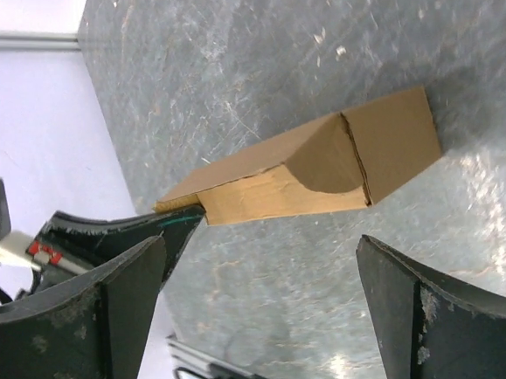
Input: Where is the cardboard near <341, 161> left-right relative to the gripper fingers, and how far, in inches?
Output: Right: 1.6 inches.
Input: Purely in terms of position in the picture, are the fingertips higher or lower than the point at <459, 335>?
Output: Higher.
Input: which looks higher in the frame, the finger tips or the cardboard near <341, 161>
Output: The cardboard near <341, 161>.
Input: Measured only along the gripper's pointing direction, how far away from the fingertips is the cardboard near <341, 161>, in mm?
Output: Approx. 42 millimetres.
